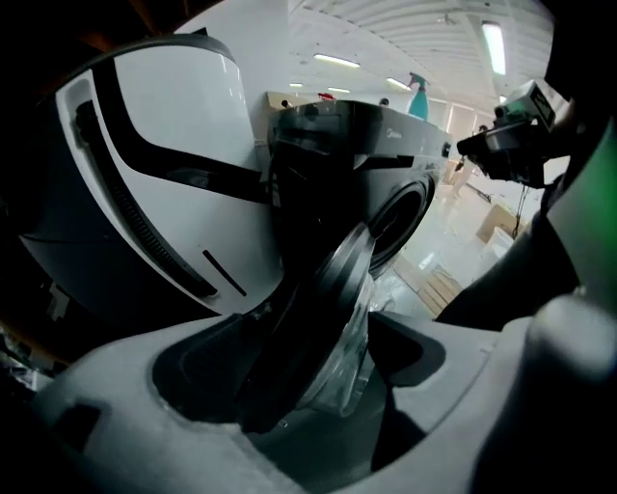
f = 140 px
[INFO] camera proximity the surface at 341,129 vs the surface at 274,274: The surface at 341,129.
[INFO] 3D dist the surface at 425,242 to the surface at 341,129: 188.5 cm.
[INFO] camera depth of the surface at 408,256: 137.4 cm.
